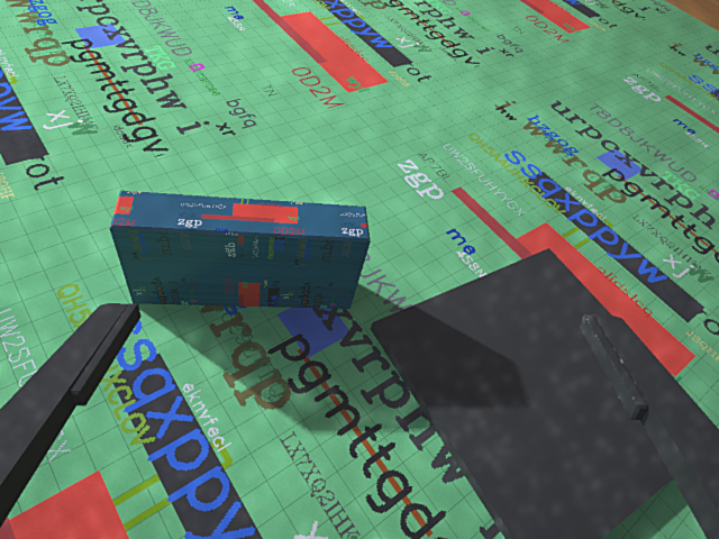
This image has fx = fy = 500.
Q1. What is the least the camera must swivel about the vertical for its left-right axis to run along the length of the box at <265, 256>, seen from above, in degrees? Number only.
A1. 5

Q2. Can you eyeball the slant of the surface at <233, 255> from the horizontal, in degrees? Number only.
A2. 90

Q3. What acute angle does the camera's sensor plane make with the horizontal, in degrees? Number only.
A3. 39

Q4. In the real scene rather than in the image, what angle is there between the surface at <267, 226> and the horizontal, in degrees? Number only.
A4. 0

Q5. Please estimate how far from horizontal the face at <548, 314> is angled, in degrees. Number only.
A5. 0

